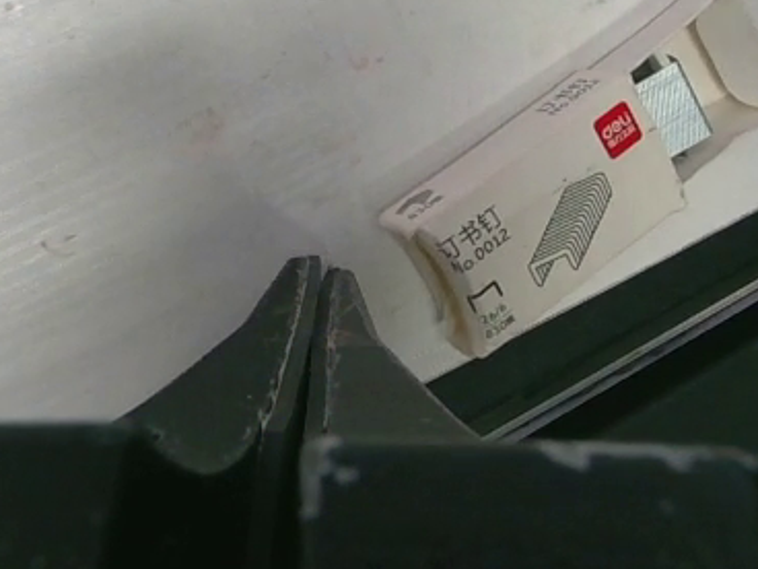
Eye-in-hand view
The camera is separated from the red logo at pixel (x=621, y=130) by 14.7 cm.
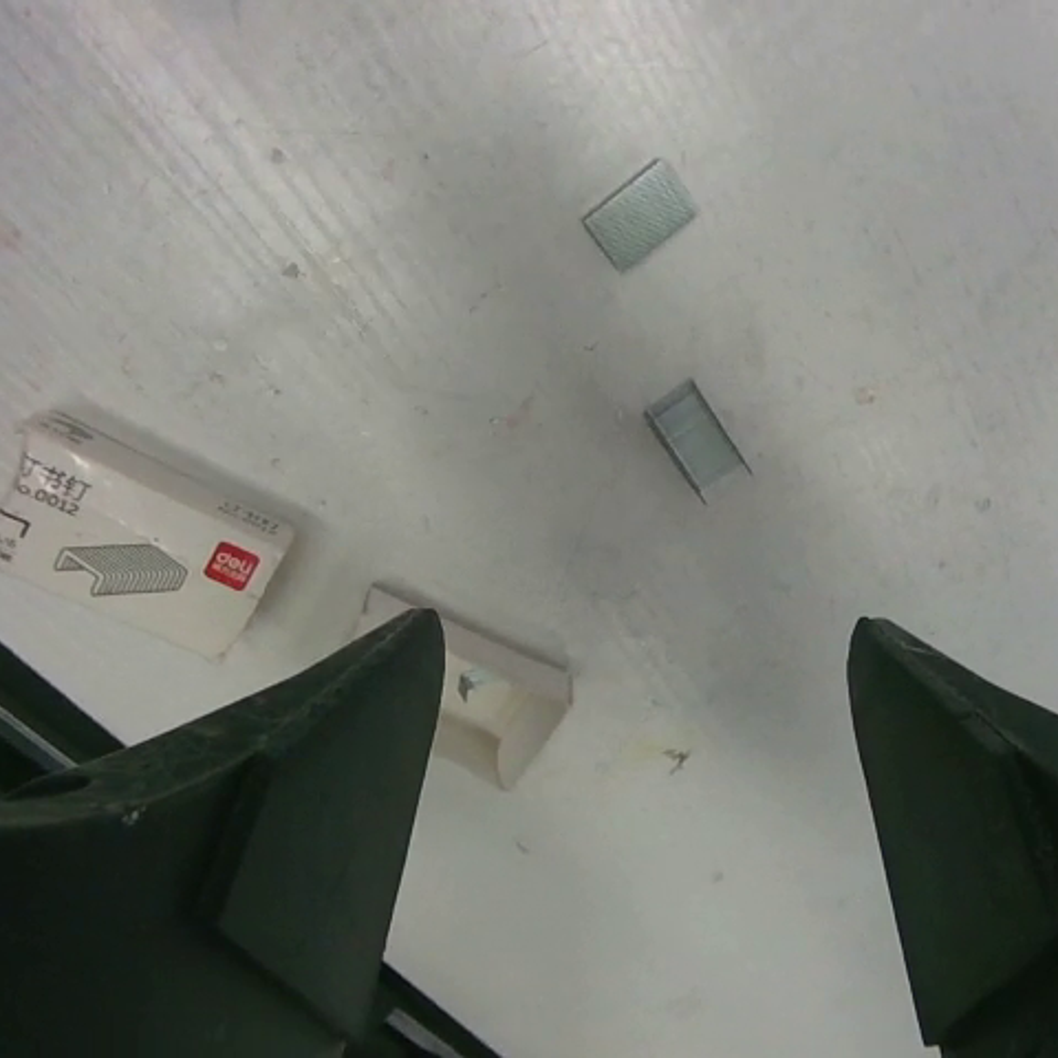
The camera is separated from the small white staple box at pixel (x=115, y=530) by 16.7 cm.
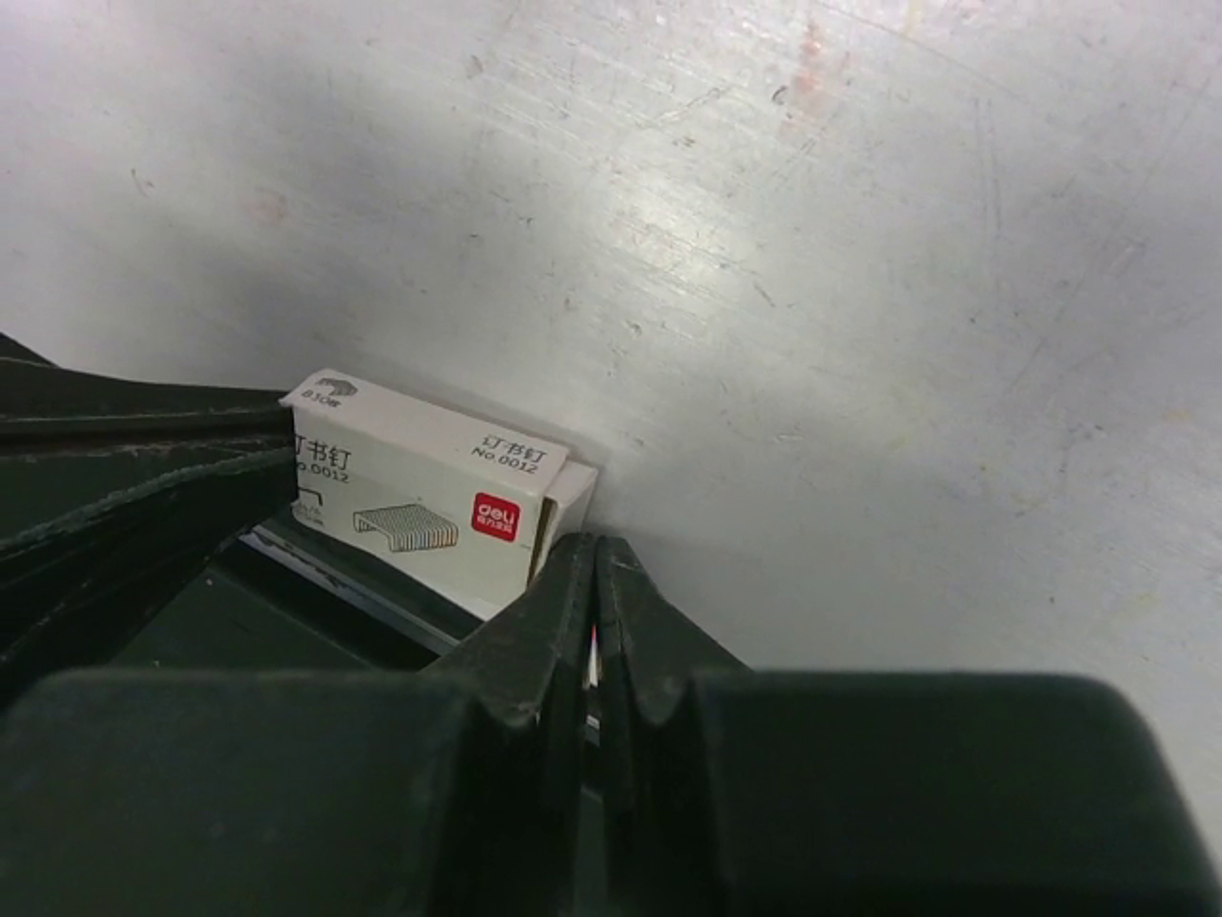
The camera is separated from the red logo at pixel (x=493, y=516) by 13.5 cm.
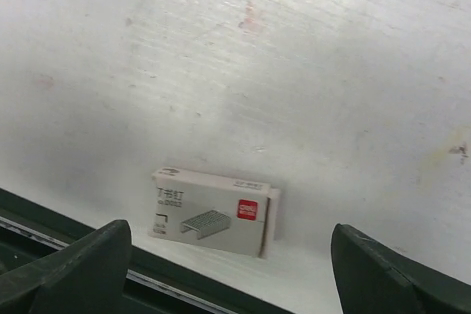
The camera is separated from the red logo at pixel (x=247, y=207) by 16.8 cm.
